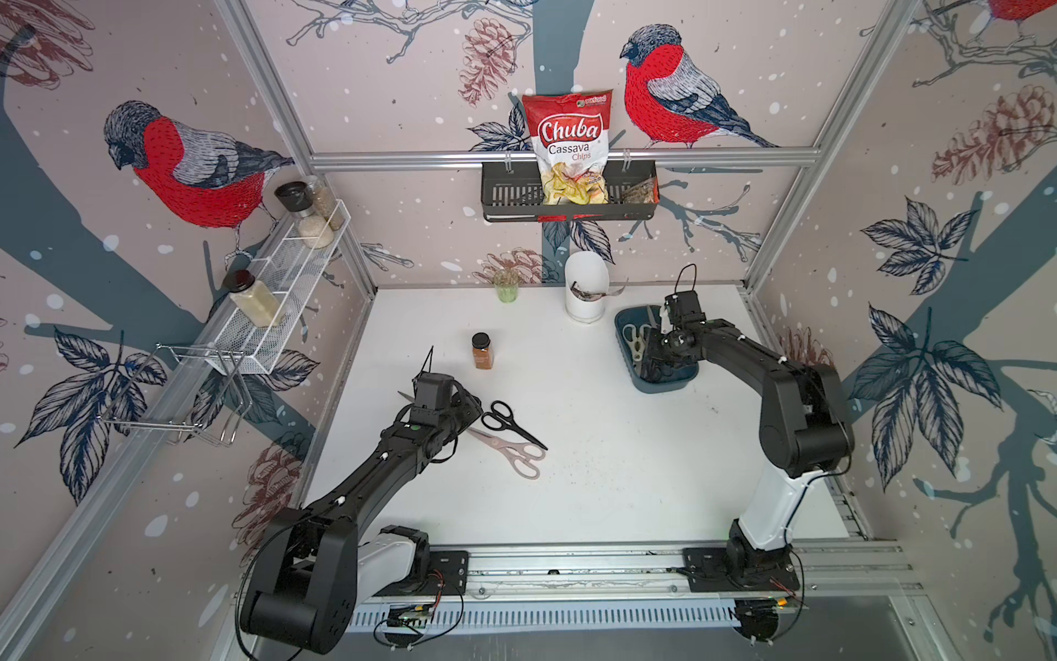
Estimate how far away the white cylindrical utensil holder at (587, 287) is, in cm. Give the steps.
Edge pixels: (587, 250), (587, 324)
True span ≈ 20.6 cm
Apparent span = 324 - 250 = 74 px
Focal length ≈ 400 px
Distance from the camera = focal length * true span / apparent span = 400 * 20.6 / 74 = 111.4 cm
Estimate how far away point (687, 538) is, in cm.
79.2
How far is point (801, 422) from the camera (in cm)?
50.9
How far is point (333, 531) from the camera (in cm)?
42.3
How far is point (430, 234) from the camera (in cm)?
116.1
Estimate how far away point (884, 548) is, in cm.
78.3
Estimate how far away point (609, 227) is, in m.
1.151
